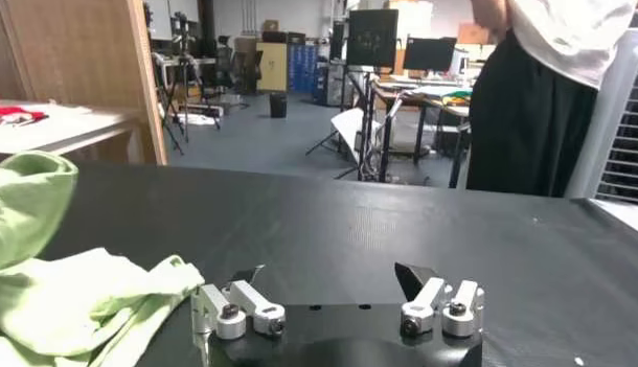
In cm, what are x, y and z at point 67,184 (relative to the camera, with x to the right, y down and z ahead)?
(-17.9, 0.1, 24.1)

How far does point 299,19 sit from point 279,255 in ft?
22.167

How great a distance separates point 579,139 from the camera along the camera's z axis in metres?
0.912

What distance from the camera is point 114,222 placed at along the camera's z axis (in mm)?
453

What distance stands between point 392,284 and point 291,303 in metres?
0.107

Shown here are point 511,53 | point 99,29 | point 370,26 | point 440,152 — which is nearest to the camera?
point 511,53

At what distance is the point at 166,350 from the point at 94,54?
4.988ft

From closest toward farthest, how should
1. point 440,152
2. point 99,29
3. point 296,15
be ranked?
1. point 99,29
2. point 440,152
3. point 296,15

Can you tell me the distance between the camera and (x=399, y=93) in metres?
2.161

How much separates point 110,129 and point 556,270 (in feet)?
3.882

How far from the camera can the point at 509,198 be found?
1.870 feet

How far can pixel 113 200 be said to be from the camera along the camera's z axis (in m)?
0.514

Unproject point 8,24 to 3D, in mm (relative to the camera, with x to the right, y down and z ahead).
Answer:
(-1172, -599, 1297)

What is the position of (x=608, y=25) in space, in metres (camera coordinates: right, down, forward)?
(0.655, -0.357, 0.787)

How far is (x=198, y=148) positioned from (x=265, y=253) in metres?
3.472

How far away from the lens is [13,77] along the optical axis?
1375mm

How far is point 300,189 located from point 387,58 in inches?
67.16

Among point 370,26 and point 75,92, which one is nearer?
point 75,92

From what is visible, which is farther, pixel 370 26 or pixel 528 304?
pixel 370 26

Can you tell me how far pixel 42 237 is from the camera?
23.8cm

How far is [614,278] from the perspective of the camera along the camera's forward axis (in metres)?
0.376

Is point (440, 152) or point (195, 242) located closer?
point (195, 242)

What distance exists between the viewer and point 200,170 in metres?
0.640
